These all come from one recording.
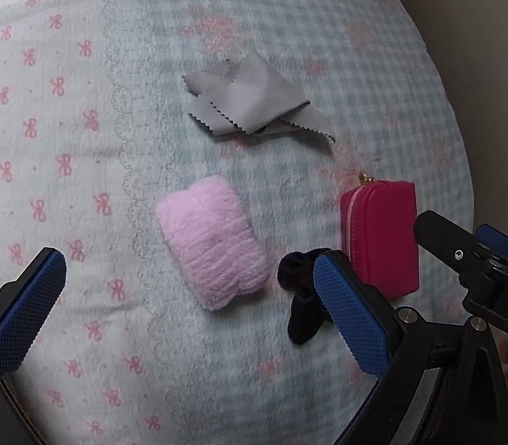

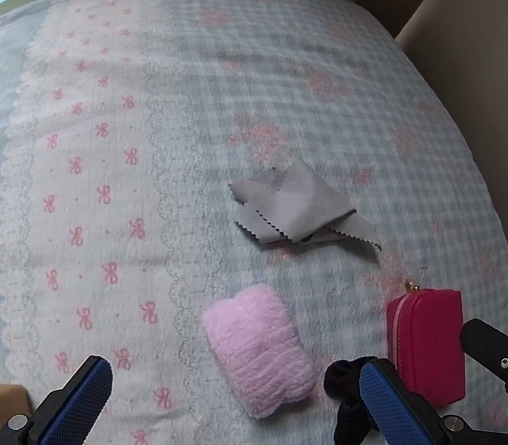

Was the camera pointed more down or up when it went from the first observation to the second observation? up
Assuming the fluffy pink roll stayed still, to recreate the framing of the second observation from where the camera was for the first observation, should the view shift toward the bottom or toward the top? toward the top
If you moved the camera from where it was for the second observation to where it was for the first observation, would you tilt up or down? down
